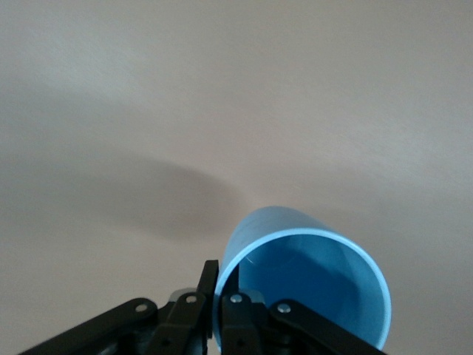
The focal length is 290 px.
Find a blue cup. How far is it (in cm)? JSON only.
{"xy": [290, 257], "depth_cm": 22.6}
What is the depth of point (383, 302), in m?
0.123
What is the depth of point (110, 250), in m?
0.302
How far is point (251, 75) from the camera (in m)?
0.277
